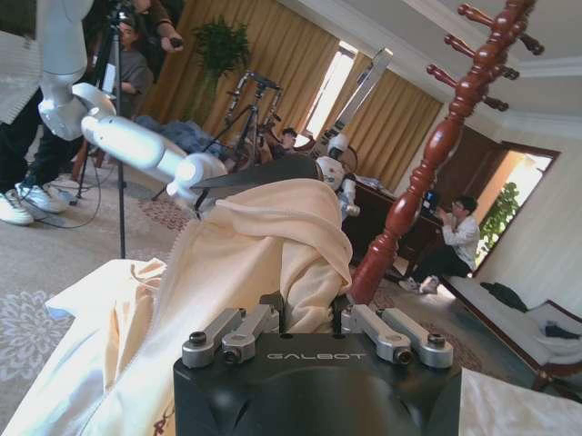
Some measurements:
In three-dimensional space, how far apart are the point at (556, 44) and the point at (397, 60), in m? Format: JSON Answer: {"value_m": 1.73}
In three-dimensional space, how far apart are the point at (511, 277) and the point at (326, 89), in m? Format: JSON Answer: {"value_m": 3.44}
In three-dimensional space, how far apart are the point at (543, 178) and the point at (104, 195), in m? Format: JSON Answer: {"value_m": 4.62}
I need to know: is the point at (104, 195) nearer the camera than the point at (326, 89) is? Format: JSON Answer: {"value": true}
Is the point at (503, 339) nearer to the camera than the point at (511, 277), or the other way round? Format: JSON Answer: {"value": "point at (503, 339)"}
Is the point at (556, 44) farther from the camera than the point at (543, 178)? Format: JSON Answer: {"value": false}
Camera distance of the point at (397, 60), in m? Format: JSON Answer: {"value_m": 4.45}
